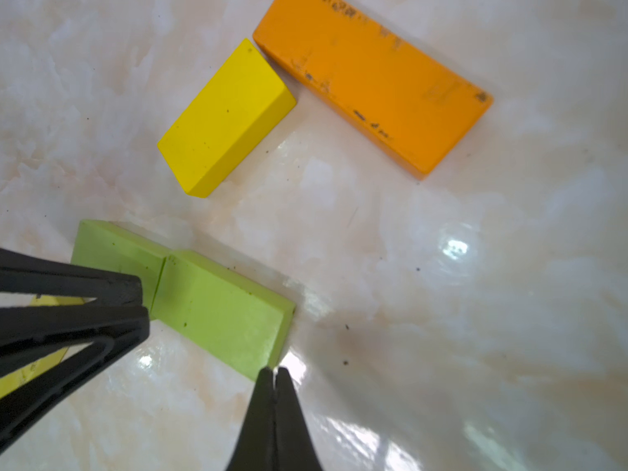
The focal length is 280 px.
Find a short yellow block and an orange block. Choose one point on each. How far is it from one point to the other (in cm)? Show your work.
Short yellow block: pixel (236, 110), depth ≈ 11.6 cm
Orange block: pixel (395, 93), depth ≈ 9.5 cm
Gap across the image ≈ 5.8 cm
Depth gap = 11.6 − 9.5 = 2.1 cm
Distance = √(gap across the image² + depth gap²) = √(5.8² + 2.1²) = 6.2 cm
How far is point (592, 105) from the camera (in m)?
0.09
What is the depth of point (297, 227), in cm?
12.0
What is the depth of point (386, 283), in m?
0.11
